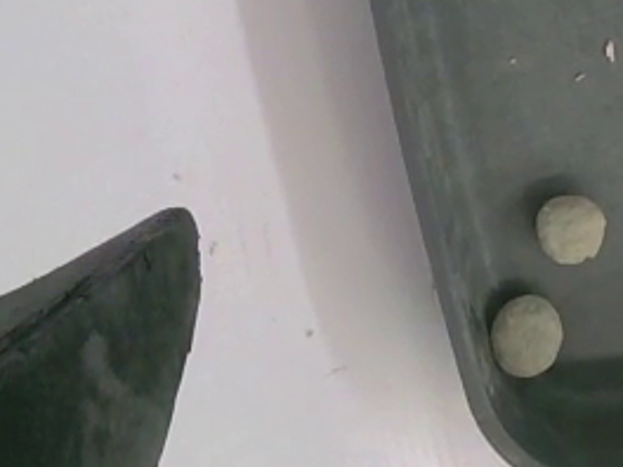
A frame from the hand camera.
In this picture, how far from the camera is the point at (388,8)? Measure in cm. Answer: Its depth is about 34.7 cm.
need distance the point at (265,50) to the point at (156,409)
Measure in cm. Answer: Just about 29.8 cm.
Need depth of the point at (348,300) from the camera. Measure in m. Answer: The point at (348,300) sits about 0.435 m away.
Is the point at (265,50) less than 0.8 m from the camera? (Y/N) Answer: Y
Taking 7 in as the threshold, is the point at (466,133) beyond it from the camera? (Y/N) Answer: Y
